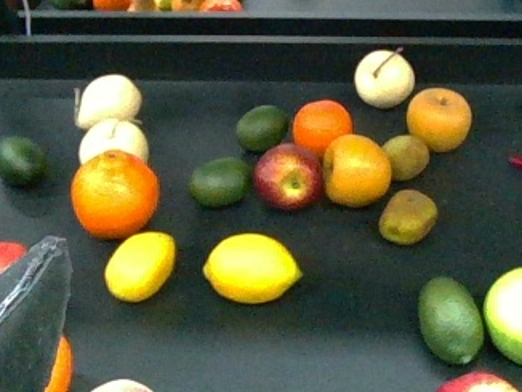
(1) The lemon — how wide is it in reality? Tell me briefly.
Solution: I'd say 7.9 centimeters.
